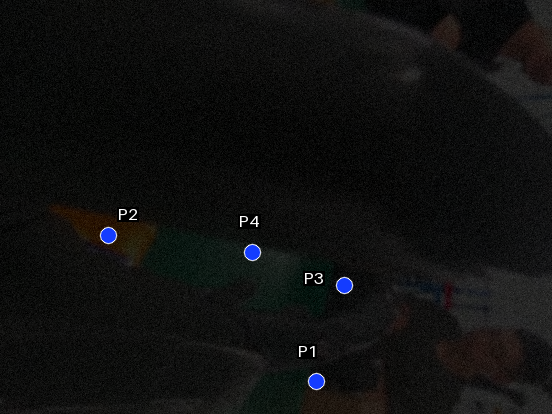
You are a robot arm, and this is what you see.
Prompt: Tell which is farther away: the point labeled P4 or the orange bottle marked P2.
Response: the point labeled P4

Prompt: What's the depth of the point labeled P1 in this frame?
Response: around 72.6 centimeters

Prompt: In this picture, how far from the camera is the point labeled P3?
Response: around 79.9 centimeters

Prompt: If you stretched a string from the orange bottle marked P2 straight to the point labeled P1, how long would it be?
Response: around 59.4 centimeters

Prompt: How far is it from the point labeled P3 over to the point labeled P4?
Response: around 33.3 centimeters

